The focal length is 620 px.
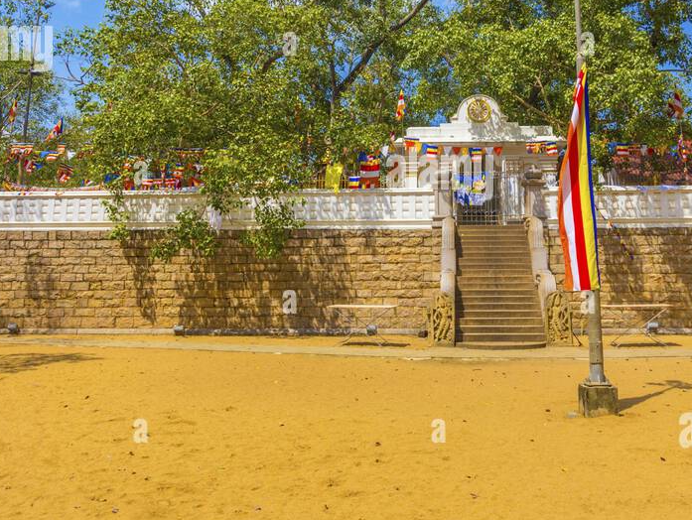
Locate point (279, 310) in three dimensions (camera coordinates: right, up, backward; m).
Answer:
(-1.73, -1.34, -17.88)

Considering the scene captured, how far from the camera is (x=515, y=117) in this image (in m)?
22.1

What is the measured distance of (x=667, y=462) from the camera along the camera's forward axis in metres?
5.64

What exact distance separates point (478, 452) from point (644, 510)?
1990 millimetres

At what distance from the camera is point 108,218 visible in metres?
18.7

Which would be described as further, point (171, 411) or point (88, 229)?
point (88, 229)

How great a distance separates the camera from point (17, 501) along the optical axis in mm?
5677

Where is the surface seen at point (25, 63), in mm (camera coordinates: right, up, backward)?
(-11661, 7385, -24786)

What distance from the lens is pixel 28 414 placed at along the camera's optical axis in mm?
8744

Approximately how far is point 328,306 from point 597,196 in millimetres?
7974

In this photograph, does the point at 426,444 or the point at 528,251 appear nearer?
the point at 426,444

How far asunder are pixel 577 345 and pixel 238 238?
967cm

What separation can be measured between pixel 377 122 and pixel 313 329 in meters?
11.6

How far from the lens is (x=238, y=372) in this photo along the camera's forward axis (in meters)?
11.5

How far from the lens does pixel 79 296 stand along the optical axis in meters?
18.8

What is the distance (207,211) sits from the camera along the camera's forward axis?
59.9 feet

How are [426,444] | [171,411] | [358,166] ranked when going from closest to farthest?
[426,444] < [171,411] < [358,166]

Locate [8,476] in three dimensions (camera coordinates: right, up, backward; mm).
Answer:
(-2989, -1938, -6340)

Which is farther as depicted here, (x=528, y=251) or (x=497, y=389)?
(x=528, y=251)

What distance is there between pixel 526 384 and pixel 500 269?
22.9 ft

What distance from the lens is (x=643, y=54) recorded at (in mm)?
17803

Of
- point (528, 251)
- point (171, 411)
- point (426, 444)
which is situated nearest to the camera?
point (426, 444)

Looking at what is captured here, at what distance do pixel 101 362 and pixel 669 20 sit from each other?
804 inches
